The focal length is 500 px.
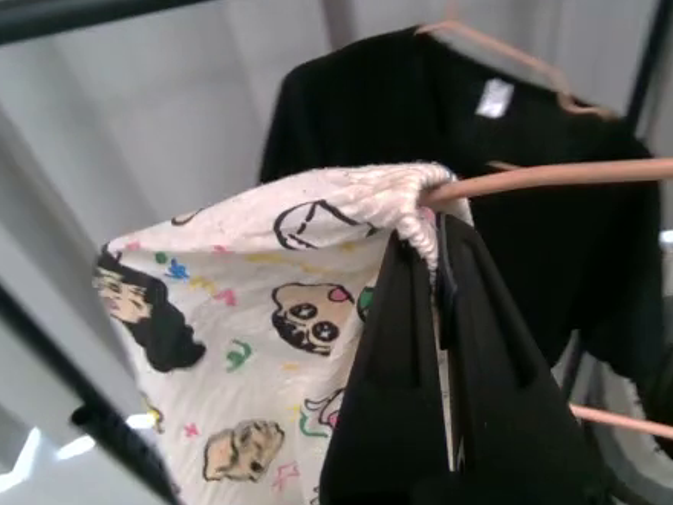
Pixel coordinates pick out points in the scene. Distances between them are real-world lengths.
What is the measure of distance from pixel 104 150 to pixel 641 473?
0.995 metres

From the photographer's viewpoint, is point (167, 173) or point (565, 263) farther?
point (167, 173)

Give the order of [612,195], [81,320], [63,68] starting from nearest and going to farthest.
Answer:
[612,195] < [63,68] < [81,320]

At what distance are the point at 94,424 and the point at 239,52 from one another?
0.490m

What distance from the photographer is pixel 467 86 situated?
0.451 metres

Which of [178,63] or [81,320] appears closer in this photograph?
[178,63]

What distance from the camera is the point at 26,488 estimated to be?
1.123 metres

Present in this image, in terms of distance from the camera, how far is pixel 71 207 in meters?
0.786

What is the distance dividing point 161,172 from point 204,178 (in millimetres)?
61

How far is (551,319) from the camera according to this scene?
1.766 feet

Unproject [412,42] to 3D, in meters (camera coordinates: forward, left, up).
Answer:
(0.465, -0.072, 0.201)

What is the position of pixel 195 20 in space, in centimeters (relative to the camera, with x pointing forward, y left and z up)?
(65.1, 18.0, 29.8)

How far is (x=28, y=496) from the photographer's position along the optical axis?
1.133m

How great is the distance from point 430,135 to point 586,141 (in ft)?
0.479

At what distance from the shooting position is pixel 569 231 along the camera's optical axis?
1.519 ft

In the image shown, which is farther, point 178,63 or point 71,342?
point 71,342

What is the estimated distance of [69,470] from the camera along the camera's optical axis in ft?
3.801

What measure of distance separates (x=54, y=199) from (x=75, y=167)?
2.64 inches

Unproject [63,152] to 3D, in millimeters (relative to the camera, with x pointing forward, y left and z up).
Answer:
(723, 377, 140)

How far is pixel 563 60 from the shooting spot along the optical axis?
2.846ft

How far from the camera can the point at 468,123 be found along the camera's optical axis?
0.462 metres

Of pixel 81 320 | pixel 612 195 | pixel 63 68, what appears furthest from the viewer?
pixel 81 320

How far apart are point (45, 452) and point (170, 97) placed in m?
0.828
